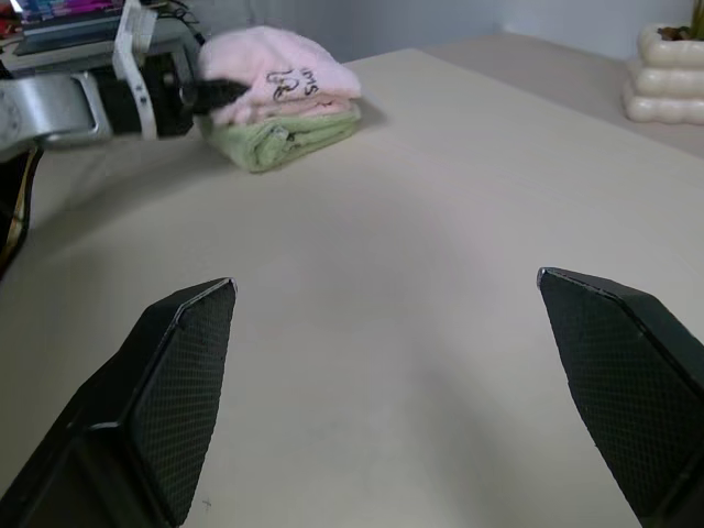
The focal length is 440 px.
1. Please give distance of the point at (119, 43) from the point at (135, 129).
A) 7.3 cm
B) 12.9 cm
A)
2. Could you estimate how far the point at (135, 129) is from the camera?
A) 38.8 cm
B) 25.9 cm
A)
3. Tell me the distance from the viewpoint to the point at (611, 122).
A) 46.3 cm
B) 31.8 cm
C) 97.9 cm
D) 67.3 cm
A)
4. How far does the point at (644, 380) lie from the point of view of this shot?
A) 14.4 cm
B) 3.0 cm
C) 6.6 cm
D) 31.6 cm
C)
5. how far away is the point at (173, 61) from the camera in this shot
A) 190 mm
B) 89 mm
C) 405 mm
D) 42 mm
C)
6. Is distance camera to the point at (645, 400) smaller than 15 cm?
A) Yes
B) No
A)
